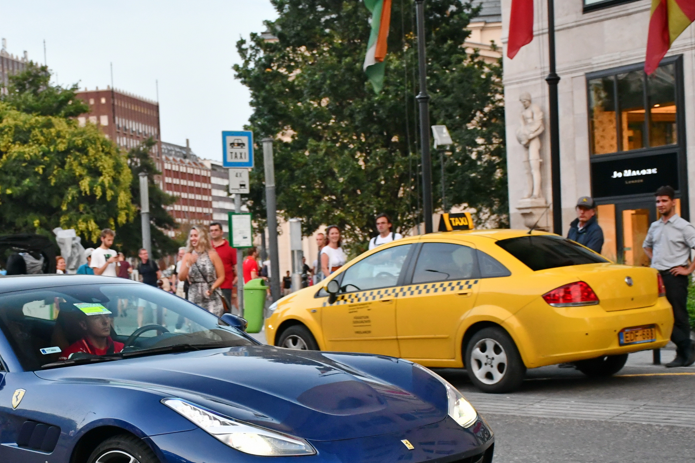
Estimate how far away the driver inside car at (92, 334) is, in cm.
594.1
